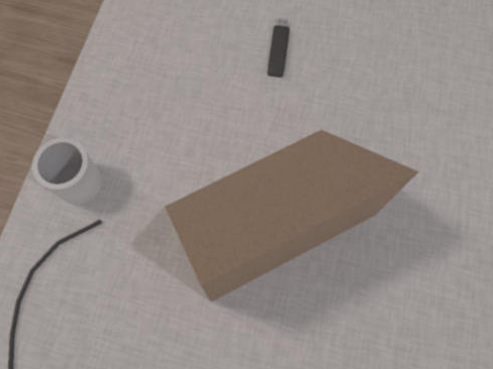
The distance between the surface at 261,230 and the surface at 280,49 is 16.2 cm.
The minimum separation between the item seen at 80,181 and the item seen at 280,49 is 13.5 cm.
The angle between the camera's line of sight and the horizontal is 72 deg.
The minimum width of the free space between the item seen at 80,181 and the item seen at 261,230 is 4.6 cm.
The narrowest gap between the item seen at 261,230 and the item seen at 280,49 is 4.8 cm.
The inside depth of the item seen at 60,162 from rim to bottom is 3.4 cm.
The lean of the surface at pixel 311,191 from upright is 39 deg.
